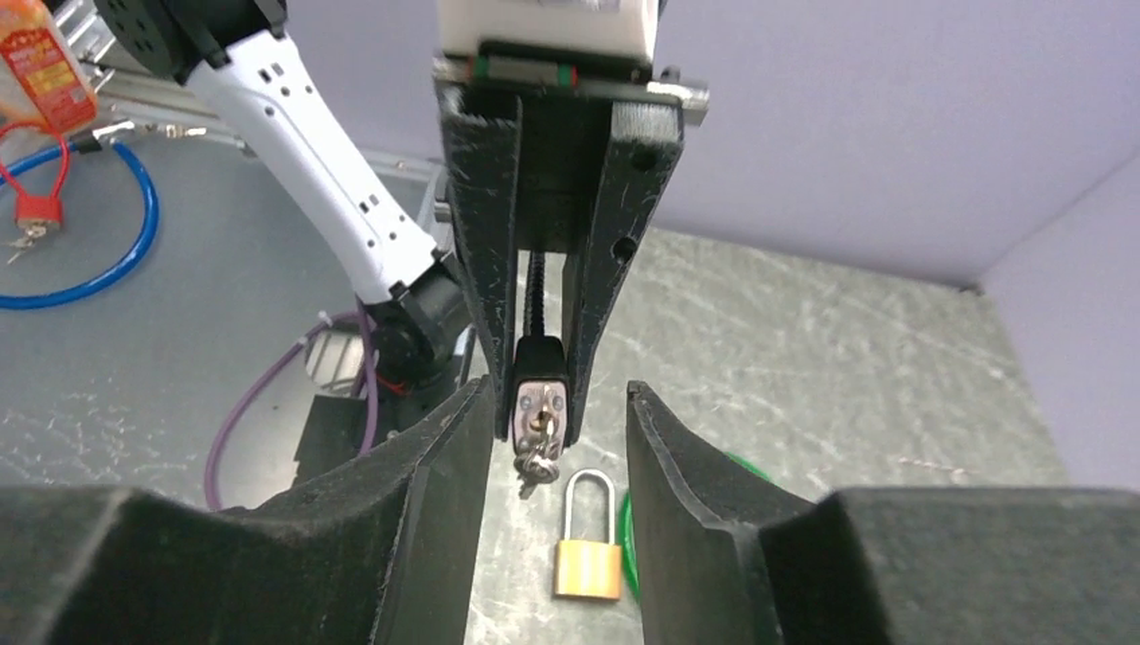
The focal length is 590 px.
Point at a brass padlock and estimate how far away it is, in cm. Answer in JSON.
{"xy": [588, 577], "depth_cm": 49.0}
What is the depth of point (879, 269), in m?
0.86
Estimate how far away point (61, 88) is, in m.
0.62
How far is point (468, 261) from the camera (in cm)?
18.7
